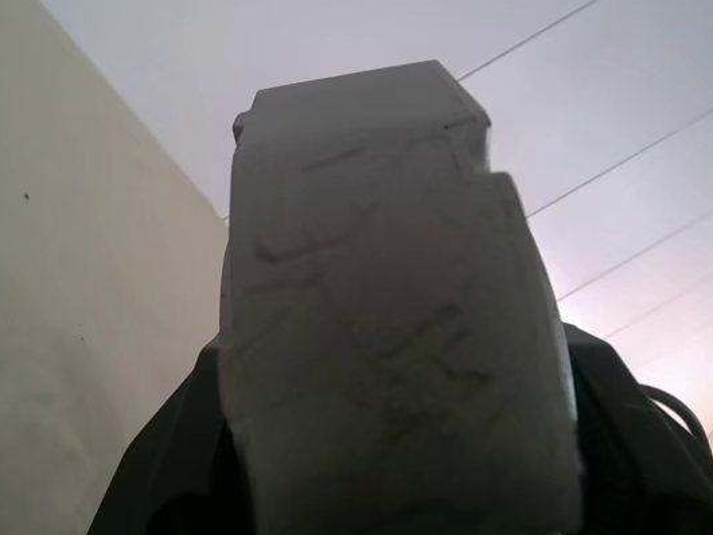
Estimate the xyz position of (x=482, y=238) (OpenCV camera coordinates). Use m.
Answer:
(0.015, -0.003, 0.064)

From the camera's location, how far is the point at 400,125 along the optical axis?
0.243 feet

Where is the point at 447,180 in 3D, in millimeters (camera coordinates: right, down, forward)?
(12, -11, 68)

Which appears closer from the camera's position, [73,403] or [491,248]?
[491,248]

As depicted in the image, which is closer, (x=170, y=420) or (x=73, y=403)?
(x=170, y=420)

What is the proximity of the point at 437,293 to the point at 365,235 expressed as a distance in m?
0.01

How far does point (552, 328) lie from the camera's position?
0.06m

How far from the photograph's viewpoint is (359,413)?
0.189ft

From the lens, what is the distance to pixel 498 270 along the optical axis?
0.204ft

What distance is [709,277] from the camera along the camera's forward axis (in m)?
0.88

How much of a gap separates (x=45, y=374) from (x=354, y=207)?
5.97 inches

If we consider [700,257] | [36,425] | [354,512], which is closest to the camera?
[354,512]

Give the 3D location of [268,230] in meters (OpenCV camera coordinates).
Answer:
(-0.011, -0.005, 0.067)

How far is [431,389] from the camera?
5.8 centimetres

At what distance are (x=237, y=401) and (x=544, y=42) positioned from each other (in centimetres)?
66.6

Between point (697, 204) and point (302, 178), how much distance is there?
929 mm

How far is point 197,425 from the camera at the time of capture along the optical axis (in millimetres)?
63

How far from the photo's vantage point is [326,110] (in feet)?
0.27

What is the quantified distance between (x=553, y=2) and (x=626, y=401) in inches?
25.97

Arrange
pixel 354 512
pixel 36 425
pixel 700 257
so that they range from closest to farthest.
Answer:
pixel 354 512
pixel 36 425
pixel 700 257

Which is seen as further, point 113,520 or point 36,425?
point 36,425

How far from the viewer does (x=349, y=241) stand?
64mm
